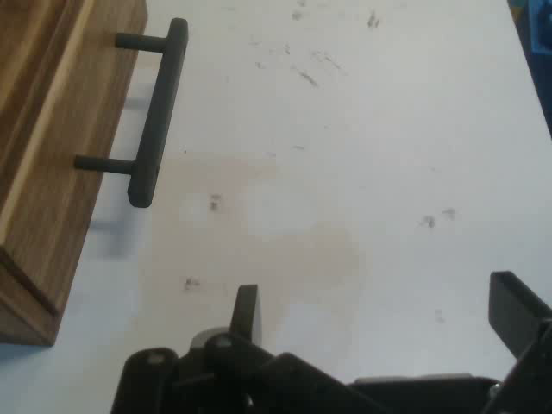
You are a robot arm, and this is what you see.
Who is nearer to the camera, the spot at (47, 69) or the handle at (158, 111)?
the spot at (47, 69)
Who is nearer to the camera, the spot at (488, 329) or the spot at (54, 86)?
the spot at (54, 86)
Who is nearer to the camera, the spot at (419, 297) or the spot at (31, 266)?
the spot at (31, 266)
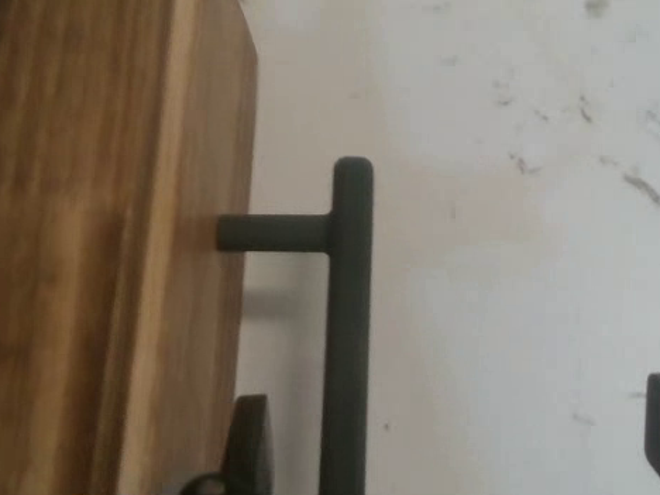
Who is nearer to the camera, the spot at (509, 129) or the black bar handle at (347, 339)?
the black bar handle at (347, 339)
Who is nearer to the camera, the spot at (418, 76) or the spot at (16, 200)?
the spot at (16, 200)
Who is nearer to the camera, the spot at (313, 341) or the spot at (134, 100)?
the spot at (134, 100)
